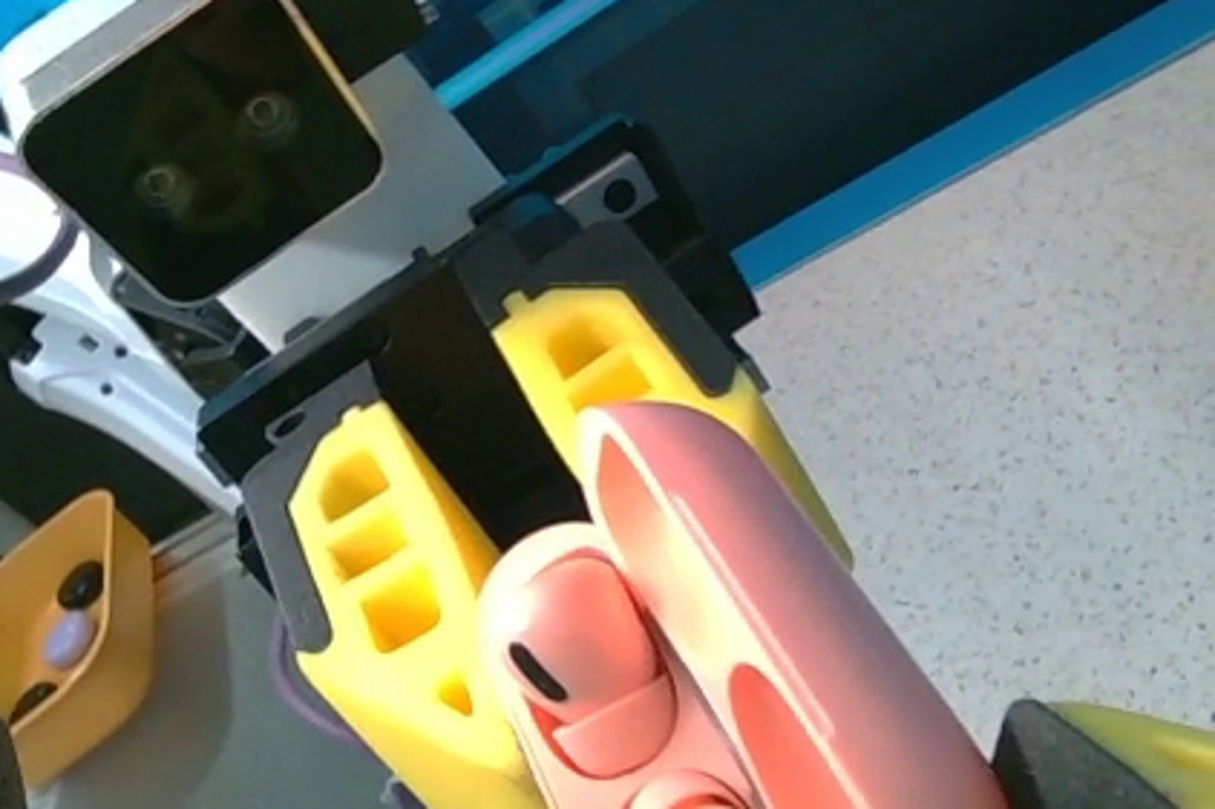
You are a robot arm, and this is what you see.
Question: Would the salmon-pink earbud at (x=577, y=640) be narrow enough to fit between fingers spread 30 mm apart?
Options: No | Yes
Answer: Yes

Question: Seen from the wrist camera, is moving the pink case at (x=807, y=706) toward the salmon-pink earbud a move to the right or to the left?
Options: left | right
Answer: left

